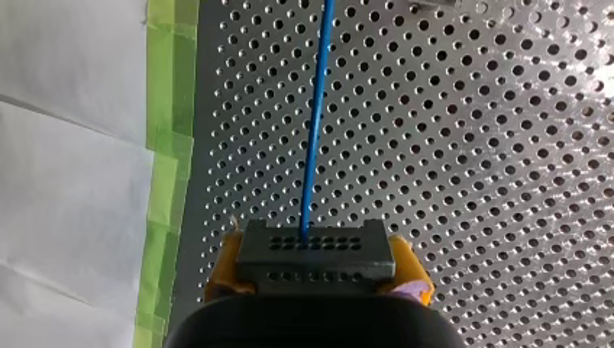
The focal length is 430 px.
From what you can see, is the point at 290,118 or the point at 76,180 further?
the point at 76,180

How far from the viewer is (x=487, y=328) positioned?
1.417 ft

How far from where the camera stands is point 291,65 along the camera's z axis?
1.271ft

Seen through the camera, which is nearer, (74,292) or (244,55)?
(244,55)

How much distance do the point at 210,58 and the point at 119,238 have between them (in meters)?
0.243

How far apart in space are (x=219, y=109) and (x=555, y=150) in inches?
11.72

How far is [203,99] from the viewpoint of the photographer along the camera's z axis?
418 millimetres

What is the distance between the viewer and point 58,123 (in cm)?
47.0

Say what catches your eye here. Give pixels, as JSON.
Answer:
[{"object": "dark grey connector", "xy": [316, 254]}, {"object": "blue cable", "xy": [316, 131]}]

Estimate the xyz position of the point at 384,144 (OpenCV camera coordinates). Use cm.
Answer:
(6.8, -3.8, 39.2)

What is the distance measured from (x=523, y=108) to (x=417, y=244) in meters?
0.152

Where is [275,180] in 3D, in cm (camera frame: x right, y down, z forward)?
(-3.3, -0.6, 43.2)

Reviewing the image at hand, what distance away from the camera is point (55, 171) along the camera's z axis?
1.638 ft

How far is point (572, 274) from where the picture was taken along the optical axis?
39.6 centimetres

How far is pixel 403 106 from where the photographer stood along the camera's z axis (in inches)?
14.85

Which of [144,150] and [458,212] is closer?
[458,212]

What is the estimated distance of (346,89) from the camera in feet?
1.258
